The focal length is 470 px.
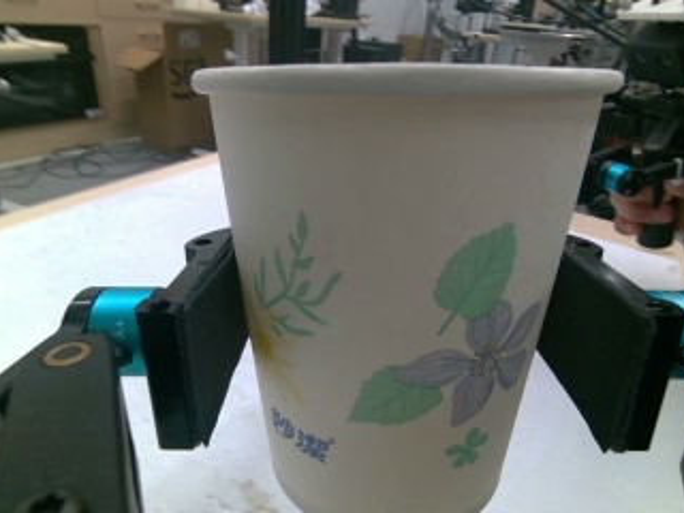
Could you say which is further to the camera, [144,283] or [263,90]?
[144,283]

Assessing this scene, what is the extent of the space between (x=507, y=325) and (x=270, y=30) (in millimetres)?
1409

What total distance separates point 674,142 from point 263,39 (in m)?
2.394

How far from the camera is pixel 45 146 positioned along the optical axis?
2.414 metres

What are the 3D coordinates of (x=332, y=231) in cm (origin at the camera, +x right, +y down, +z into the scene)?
(-0.1, -0.3, 6.4)

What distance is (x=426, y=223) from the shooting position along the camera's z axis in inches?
2.42

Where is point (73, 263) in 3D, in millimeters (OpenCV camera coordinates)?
(-200, 6, 347)

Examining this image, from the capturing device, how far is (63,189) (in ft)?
6.712

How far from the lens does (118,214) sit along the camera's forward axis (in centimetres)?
42.3

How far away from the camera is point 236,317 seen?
0.089 metres

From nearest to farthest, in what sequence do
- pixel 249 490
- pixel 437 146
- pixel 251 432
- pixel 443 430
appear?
1. pixel 437 146
2. pixel 443 430
3. pixel 249 490
4. pixel 251 432

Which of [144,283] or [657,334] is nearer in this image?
[657,334]

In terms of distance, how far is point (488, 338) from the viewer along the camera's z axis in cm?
7.3

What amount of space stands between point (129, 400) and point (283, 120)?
0.224 metres

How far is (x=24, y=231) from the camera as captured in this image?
38.1 cm

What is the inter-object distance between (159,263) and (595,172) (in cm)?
30.1

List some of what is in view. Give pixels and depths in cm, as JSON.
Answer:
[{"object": "cup", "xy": [407, 278], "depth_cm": 6.5}]

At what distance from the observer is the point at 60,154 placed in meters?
2.416
